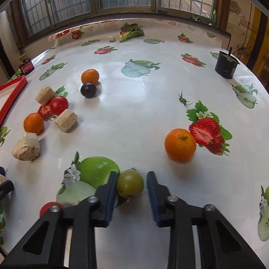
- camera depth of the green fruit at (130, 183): 10.3 cm
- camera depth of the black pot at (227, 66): 22.8 cm
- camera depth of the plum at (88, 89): 18.4 cm
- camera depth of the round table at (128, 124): 16.5 cm
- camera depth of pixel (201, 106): 18.5 cm
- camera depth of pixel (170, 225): 6.3 cm
